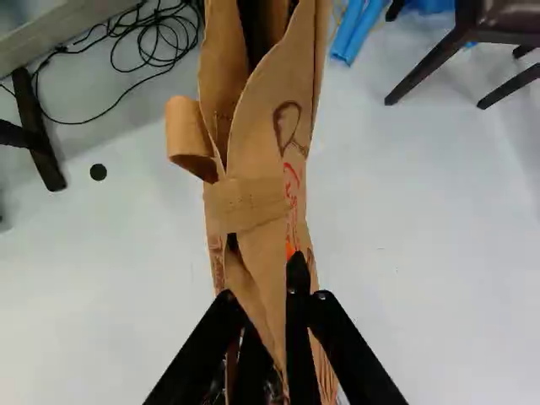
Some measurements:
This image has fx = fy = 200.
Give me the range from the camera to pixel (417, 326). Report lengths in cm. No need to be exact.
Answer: Roughly 86 cm
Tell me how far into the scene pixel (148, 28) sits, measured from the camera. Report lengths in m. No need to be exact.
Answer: Roughly 0.87 m
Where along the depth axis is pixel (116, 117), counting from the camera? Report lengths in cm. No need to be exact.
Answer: Roughly 87 cm
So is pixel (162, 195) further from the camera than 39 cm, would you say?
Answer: Yes
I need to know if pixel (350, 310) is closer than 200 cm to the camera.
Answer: Yes
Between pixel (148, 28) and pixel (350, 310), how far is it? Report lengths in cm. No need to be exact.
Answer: Roughly 153 cm
